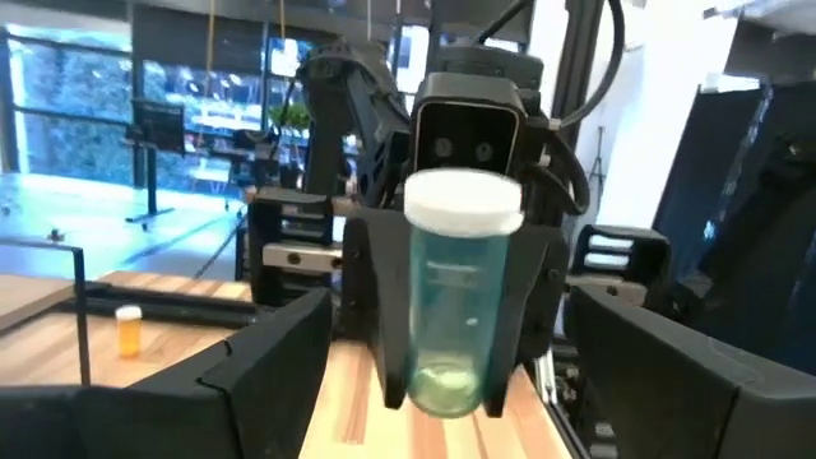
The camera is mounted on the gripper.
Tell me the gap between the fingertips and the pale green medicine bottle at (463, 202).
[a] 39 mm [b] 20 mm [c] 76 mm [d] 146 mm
[a] 39 mm
